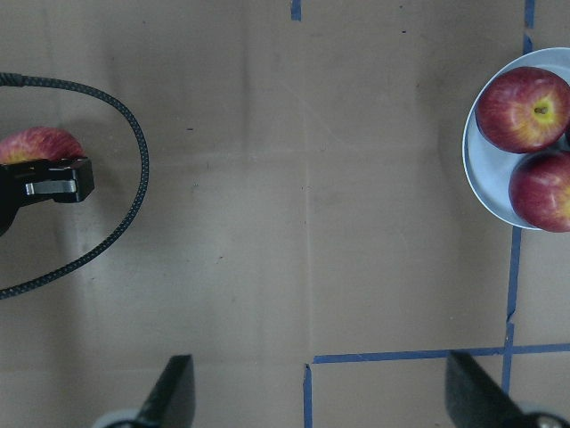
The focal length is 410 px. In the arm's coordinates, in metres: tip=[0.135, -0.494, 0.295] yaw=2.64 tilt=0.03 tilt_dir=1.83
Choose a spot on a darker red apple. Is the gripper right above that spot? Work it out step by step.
Darker red apple: pixel (539, 186)
Spot straight below the gripper: (295, 235)
Gap right in the picture ≈ 0.232 m
Gap up in the picture ≈ 0.051 m
Picture right, in the arm's axes = (cos(yaw), sin(yaw)) = (cos(2.64), sin(2.64)) = (-0.877, 0.481)
Picture up, in the arm's axes = (-sin(yaw), cos(yaw)) = (-0.481, -0.877)
Move = gap right * picture right + gap up * picture up = 0.232 * (-0.877, 0.481) + 0.051 * (-0.481, -0.877) = (-0.228, 0.067) m
Goal = tip + move = (0.135, -0.494) + (-0.228, 0.067) = (-0.093, -0.427) m
Distance to move = sqrt((-0.228)^2 + 0.067^2) = 0.238 m
Lined up (within 0.02 m)? 0.238 >= 0.02, so no
